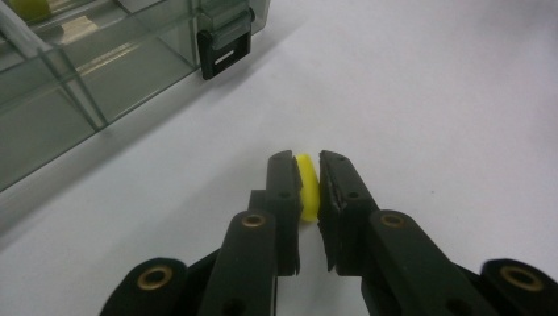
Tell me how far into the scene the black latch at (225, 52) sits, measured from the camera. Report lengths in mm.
122 mm

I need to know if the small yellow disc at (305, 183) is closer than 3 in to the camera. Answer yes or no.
No

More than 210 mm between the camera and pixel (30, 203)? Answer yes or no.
No

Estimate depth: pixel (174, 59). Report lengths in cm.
12.3 cm

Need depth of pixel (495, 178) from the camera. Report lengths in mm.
141 mm

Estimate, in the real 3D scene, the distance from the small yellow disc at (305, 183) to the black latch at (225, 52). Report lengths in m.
0.069 m

